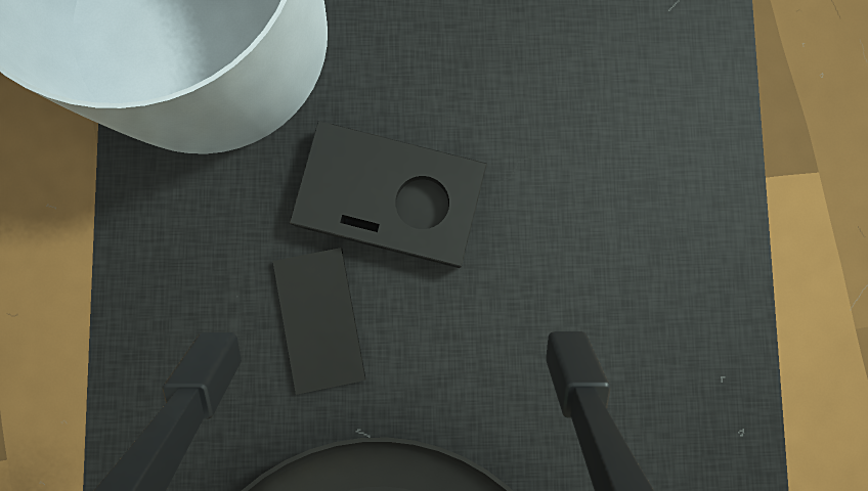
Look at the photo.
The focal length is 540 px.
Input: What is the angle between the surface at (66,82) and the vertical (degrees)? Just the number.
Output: 4
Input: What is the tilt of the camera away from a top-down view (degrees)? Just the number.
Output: 5
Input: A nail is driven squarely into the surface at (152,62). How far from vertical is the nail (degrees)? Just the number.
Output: 0
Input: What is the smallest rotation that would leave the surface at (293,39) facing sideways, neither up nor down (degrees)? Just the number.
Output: 1
